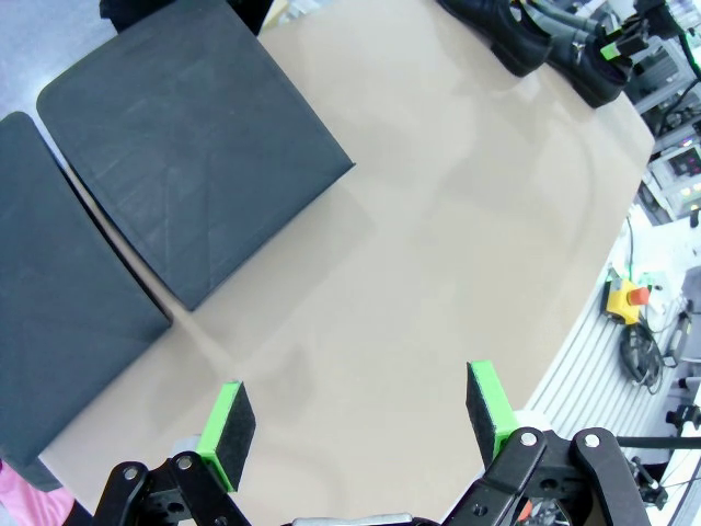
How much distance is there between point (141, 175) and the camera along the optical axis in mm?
300

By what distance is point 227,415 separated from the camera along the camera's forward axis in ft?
0.373

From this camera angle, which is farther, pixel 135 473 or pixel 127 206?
pixel 127 206

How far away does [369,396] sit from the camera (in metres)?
0.417

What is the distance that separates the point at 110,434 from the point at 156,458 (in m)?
0.054

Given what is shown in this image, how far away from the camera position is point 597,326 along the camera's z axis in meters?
0.719

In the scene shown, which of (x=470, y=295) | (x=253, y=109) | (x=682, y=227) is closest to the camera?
(x=253, y=109)

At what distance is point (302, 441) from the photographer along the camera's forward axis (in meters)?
0.386

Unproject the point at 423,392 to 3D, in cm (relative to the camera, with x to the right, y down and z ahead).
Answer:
(8.0, 14.1, 43.6)

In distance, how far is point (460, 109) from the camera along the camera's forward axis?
529mm

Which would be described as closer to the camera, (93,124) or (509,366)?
(93,124)

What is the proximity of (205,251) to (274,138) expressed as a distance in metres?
0.122

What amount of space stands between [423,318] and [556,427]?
433mm

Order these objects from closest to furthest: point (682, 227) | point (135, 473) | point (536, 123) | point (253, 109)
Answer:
point (135, 473) → point (253, 109) → point (536, 123) → point (682, 227)

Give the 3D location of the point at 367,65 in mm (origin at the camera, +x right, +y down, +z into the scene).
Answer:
(20, -280, 494)

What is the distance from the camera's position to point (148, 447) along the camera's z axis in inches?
13.25

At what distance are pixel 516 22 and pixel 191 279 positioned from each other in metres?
0.603

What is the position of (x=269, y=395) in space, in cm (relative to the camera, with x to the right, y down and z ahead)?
(-8.5, 12.7, 38.6)

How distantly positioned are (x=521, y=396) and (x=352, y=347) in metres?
0.246

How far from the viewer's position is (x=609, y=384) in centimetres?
70.6

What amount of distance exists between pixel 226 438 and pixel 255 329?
11.54 inches

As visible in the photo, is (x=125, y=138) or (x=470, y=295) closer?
(x=125, y=138)

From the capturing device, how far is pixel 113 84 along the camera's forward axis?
0.282 metres
